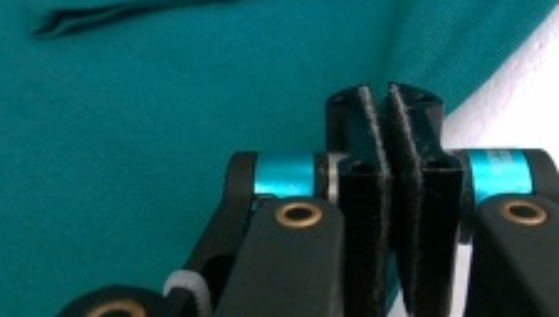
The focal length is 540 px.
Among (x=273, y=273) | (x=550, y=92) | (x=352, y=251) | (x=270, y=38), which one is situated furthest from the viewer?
(x=270, y=38)

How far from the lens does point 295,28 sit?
0.16m

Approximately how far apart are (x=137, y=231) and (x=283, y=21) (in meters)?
0.07

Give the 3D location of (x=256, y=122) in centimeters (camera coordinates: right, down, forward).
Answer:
(-0.6, -0.9, 14.0)

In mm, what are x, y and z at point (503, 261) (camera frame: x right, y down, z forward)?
(28, 13, 64)

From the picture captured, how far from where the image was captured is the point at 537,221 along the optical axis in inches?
2.72

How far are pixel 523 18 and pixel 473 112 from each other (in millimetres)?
28

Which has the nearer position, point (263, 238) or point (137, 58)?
point (263, 238)

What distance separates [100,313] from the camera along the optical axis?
63 mm

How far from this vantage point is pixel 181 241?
0.408ft

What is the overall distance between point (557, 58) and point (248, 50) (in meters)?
0.09

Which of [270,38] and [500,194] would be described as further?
[270,38]

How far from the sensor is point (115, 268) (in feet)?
0.41

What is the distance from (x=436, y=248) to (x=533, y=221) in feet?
0.06

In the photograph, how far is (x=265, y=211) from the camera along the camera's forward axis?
7.7cm

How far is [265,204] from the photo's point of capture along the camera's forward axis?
0.08 m

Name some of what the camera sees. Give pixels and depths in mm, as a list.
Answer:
- shirt (63, 139): 148 mm

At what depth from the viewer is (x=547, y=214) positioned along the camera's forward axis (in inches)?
2.78
